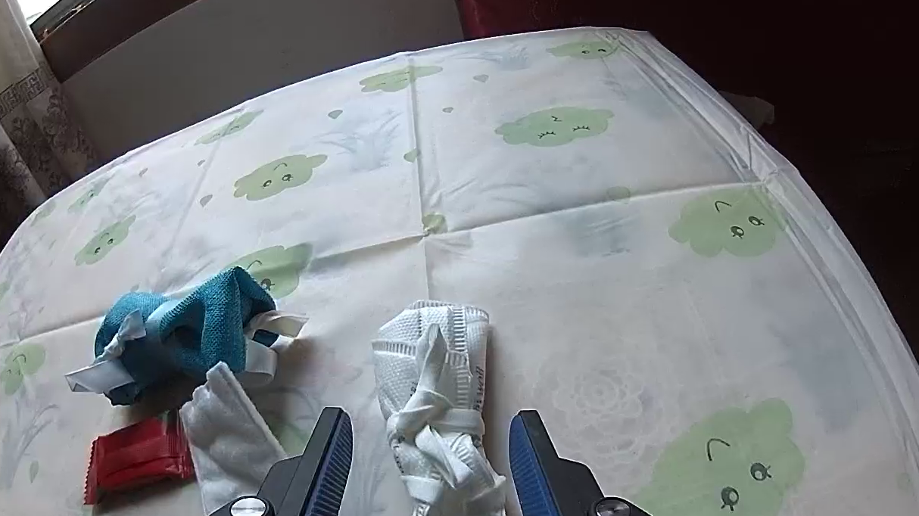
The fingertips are 2.7 cm off the table.
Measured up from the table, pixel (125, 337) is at 3.4 cm.
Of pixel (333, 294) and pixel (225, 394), pixel (225, 394) is higher.
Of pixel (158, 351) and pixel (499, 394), pixel (158, 351) is higher.
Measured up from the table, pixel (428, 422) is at 2.6 cm.
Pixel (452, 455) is 2.9 cm above the table.
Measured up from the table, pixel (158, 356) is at 2.4 cm.
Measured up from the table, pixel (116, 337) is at 3.6 cm.
